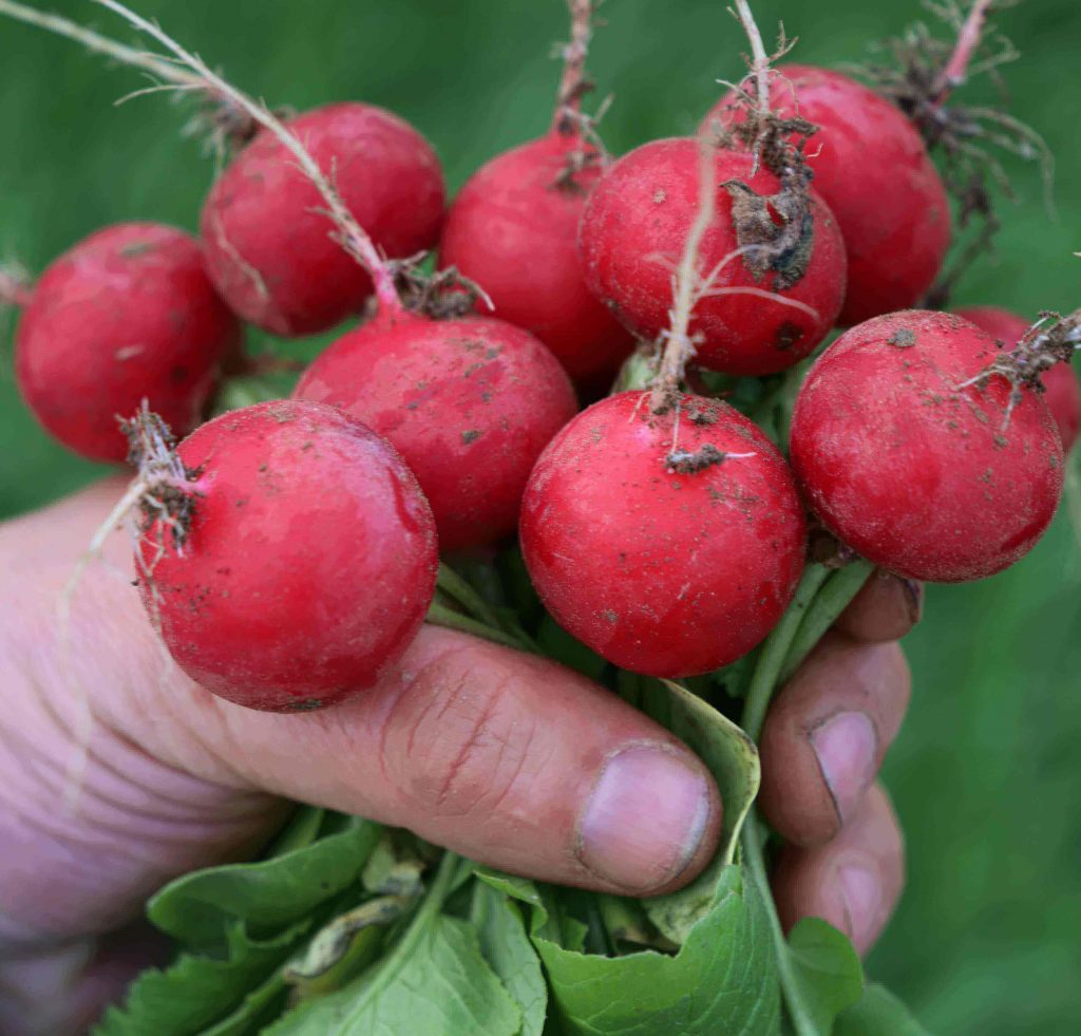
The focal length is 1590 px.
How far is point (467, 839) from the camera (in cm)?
22.1
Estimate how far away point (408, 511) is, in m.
0.192
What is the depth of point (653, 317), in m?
0.206
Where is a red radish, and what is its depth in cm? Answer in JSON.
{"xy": [290, 557], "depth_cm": 18.4}
